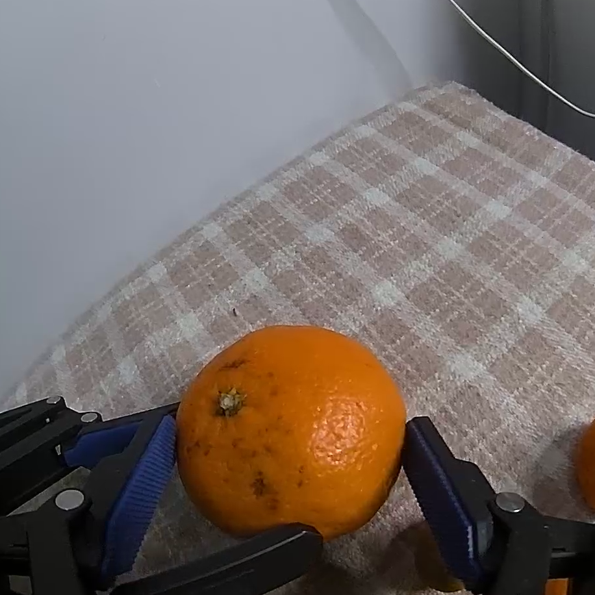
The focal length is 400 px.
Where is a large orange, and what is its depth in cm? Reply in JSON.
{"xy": [290, 428], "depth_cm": 9.6}
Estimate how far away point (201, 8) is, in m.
0.151
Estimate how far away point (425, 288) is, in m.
0.165
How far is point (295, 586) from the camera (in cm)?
11.6
